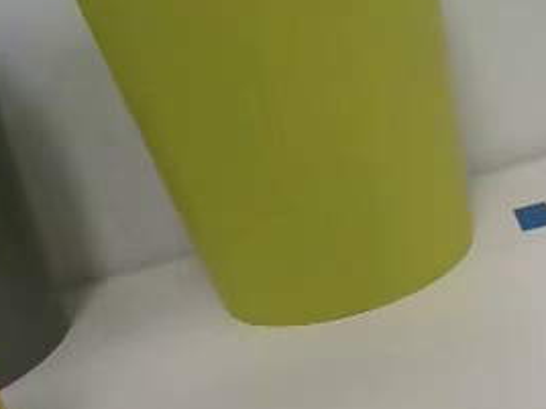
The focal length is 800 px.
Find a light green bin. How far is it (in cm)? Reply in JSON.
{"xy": [286, 47], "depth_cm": 37.8}
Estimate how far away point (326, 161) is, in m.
0.403
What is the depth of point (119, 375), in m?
0.463
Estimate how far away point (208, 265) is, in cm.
48.2
